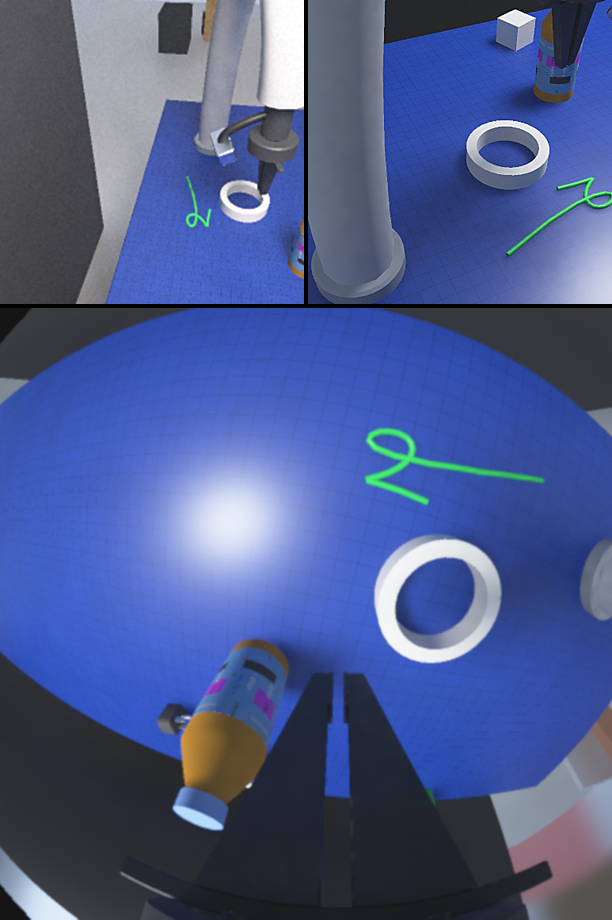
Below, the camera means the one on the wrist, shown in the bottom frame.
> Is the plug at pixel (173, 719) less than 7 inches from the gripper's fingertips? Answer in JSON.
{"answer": false}
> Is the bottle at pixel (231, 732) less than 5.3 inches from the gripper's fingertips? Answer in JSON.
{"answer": true}
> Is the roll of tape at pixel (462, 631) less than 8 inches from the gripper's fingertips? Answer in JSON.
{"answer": true}
